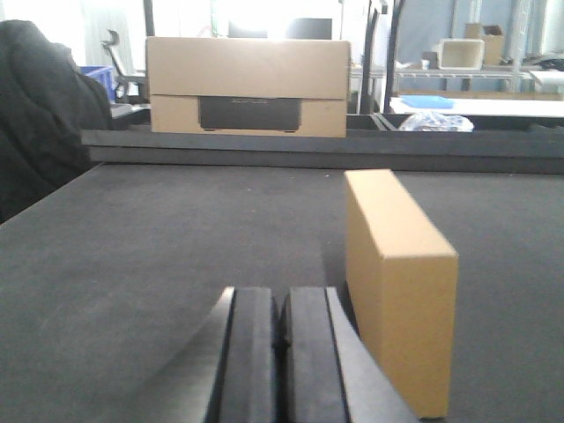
Prompt: Quick one: depth of the package seen at 397,274 in cm? Return JSON.
Response: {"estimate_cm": 32.8}

Prompt: Between the black garment seen at 44,115 and the spot at 527,200, which is nearer the lens? Return JSON.
Response: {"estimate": "spot at 527,200"}

Prompt: So is the spot at 307,145 further from the camera than 64 cm, would you say? Return JSON.
Response: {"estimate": true}

Prompt: How much further away from here is the spot at 251,130 than the spot at 183,385 in cm? Return JSON.
Response: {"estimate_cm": 97.7}

Prompt: depth of the dark panel seen at 249,113
(Unit: cm) Return JSON.
Response: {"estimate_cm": 104.7}

Prompt: Length of the straight line joining the black garment seen at 44,115 and the package seen at 397,274 in cm? Return JSON.
Response: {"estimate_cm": 111.6}

